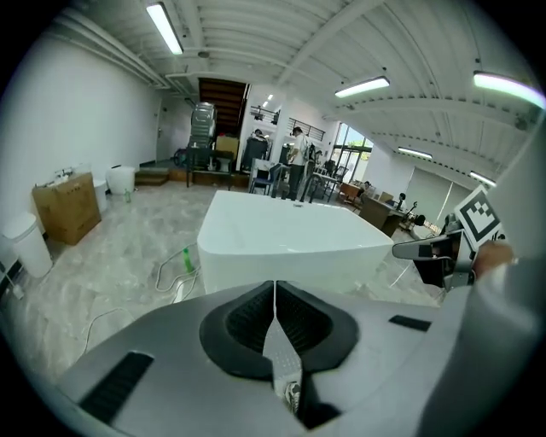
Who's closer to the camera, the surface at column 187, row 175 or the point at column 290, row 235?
The point at column 290, row 235, I think.
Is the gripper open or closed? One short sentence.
The gripper is closed on an object.
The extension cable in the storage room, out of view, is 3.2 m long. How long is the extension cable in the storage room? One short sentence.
The extension cable is 3.2 m long.
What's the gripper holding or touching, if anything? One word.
Fork
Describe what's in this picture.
A wide-angle gripper view of a bright workshop-like room with a white table in front, a cardboard box on the left and a person standing in the background.
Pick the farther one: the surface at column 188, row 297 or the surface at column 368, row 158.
The surface at column 368, row 158 is more distant.
